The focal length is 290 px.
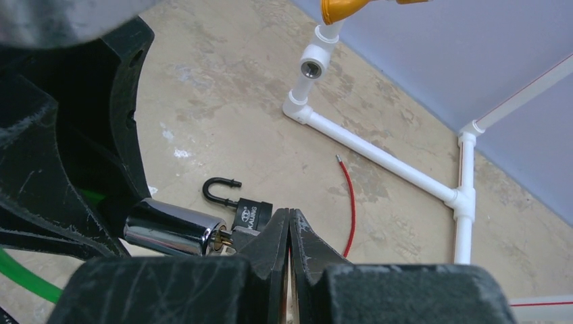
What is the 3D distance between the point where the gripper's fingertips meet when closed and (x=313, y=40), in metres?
0.300

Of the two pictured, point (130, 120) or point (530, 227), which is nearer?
point (130, 120)

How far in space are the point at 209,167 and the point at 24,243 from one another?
31.6cm

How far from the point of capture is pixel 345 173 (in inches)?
19.69

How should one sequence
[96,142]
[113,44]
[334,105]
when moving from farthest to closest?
1. [334,105]
2. [96,142]
3. [113,44]

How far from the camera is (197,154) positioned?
17.13 inches

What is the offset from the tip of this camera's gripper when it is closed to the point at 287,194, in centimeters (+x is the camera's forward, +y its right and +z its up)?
(30.4, -0.5, -1.8)

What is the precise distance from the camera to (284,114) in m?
0.520

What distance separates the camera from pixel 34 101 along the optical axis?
68 mm

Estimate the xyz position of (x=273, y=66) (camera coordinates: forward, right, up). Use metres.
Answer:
(0.565, -0.035, 0.192)

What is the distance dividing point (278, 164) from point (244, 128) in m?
0.081

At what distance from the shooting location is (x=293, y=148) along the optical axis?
0.494 m

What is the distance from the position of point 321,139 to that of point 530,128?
0.439 metres

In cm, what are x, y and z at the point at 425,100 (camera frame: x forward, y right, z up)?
(67.3, 30.7, 15.0)

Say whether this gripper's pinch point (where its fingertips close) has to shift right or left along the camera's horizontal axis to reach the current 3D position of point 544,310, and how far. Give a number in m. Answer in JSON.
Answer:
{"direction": "right", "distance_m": 0.283}

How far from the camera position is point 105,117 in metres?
0.103

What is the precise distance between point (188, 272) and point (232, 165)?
16.54 inches

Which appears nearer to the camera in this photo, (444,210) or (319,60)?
(319,60)

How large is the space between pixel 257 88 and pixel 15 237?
0.448 meters

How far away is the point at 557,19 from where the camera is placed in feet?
1.518

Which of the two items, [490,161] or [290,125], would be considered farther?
[490,161]

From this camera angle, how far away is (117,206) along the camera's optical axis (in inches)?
5.07

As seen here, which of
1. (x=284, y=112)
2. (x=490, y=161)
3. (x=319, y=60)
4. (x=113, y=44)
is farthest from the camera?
(x=490, y=161)

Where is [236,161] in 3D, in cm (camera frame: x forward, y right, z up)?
(45.0, -8.4, 0.7)

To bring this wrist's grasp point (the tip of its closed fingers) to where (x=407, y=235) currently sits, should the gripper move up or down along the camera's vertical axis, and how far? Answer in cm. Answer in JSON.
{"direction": "down", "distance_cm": 9.0}

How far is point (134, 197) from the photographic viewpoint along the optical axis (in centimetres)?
13.4
